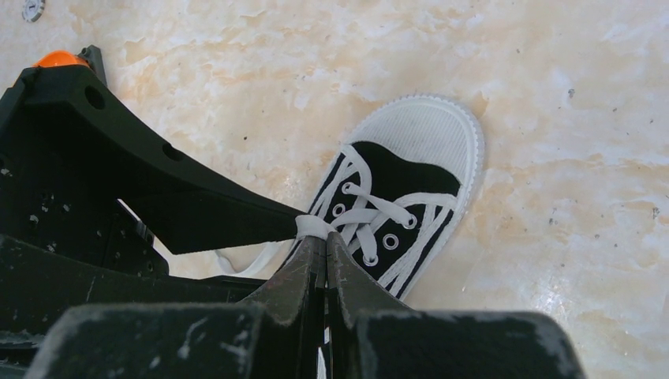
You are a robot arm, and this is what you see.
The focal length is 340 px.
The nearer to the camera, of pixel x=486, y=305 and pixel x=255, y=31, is pixel x=486, y=305.
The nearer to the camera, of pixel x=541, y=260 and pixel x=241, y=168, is pixel x=541, y=260.
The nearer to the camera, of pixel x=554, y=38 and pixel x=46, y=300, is pixel x=46, y=300.
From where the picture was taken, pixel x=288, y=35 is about 11.7 in away.
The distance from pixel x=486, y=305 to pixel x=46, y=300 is 8.6 in.
